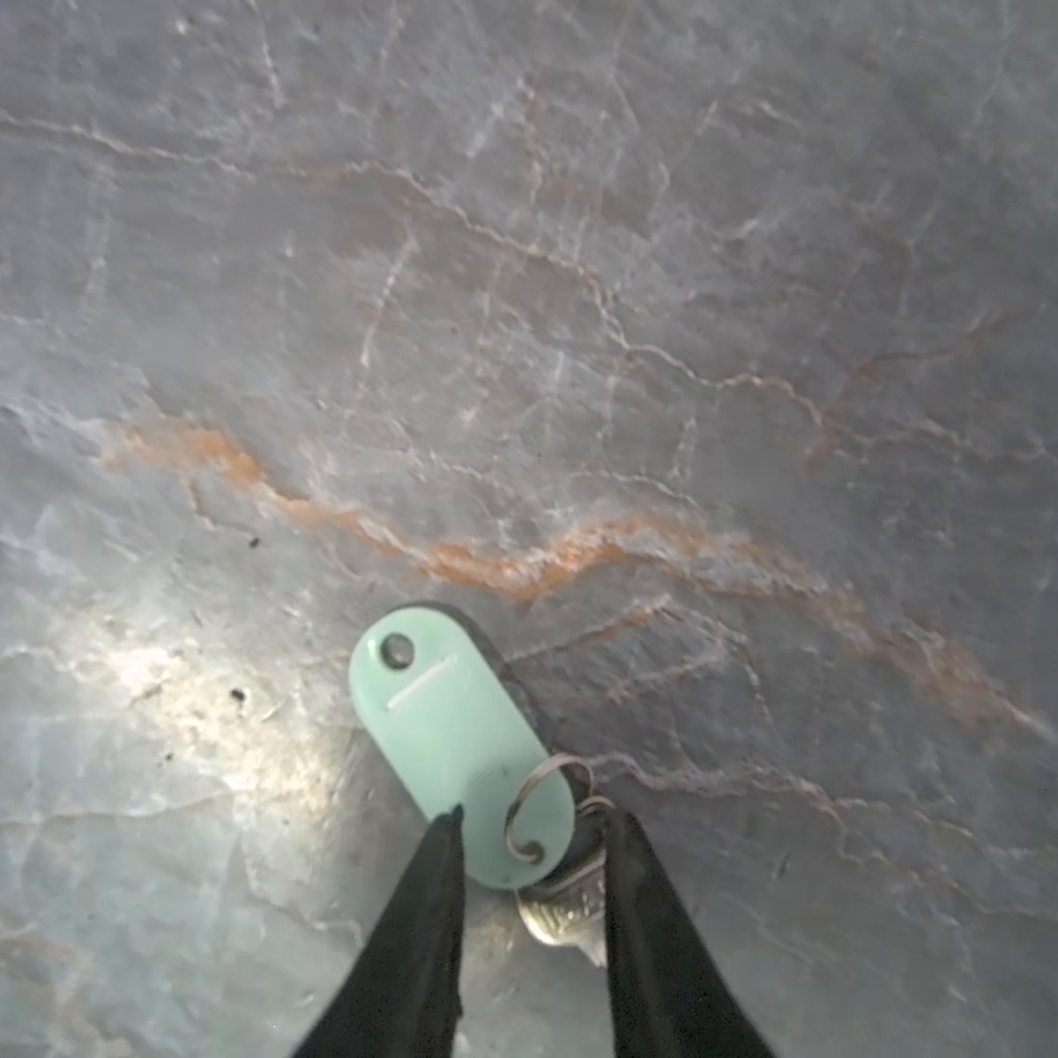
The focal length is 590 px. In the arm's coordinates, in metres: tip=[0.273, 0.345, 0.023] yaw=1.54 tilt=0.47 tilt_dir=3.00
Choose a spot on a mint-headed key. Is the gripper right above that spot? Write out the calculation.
Mint-headed key: at (457, 750)
Where the gripper would land: (524, 820)
Gap right in the picture ≈ -0.012 m
Gap up in the picture ≈ 0.012 m
Picture right, in the arm's axes = (cos(yaw), sin(yaw)) = (cos(1.54), sin(1.54)) = (0.031, 1.000)
Picture up, in the arm's axes = (-sin(yaw), cos(yaw)) = (-1.000, 0.031)
Move = gap right × picture right + gap up × picture up = -0.012 × (0.031, 1.000) + 0.012 × (-1.000, 0.031) = (-0.012, -0.012) m
New position = tip + move = (0.273, 0.345) + (-0.012, -0.012) = (0.261, 0.333) m
Length of the move = √((-0.012)² + (-0.012)²) = 0.017 m
Lined up (within 0.02 m)? 0.017 < 0.02, so yes
